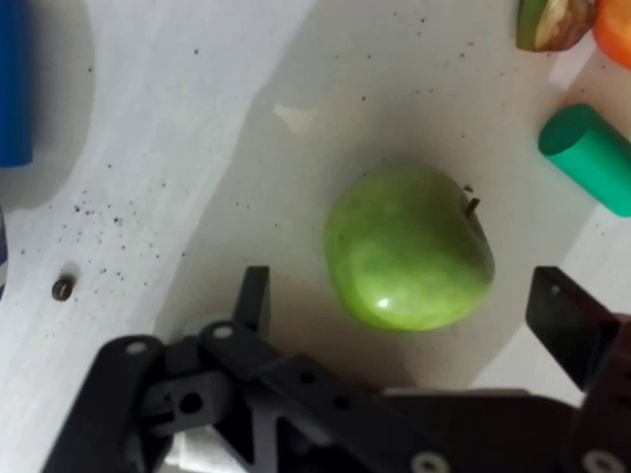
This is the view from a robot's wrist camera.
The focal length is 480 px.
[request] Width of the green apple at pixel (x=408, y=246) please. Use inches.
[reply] 2.7 in
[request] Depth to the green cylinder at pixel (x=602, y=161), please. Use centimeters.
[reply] 22.1 cm
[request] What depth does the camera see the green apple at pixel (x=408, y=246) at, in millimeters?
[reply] 190 mm
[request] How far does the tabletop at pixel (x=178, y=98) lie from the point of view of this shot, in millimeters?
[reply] 201 mm
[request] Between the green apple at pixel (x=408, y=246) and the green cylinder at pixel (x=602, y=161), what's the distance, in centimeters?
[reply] 10.7 cm
